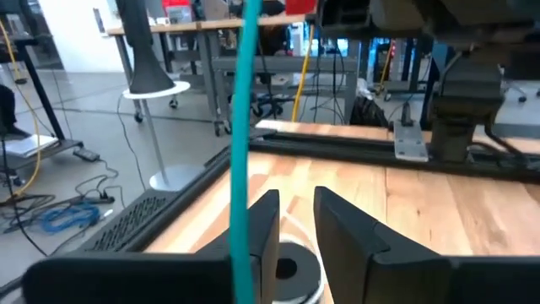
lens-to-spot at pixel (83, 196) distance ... 1.80m.
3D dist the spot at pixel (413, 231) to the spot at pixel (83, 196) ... 2.06m.
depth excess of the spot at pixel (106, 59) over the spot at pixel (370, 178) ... 4.65m.
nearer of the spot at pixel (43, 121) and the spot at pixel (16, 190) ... The spot at pixel (16, 190).
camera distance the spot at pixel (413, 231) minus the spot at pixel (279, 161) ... -0.18m.
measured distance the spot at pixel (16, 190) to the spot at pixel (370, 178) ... 2.49m.
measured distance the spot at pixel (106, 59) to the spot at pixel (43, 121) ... 2.97m.
